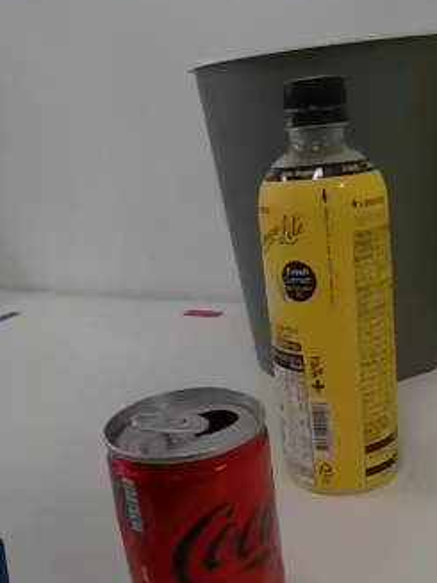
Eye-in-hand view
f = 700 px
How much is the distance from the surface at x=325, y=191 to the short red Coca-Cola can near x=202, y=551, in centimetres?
17.5 cm

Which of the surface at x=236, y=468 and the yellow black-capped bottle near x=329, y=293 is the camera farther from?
the yellow black-capped bottle near x=329, y=293

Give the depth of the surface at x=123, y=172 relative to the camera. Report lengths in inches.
31.1 in

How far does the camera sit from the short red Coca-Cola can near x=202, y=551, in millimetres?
208 mm

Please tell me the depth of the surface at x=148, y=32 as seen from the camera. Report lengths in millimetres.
719 mm

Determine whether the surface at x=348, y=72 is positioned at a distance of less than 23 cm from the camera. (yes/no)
no

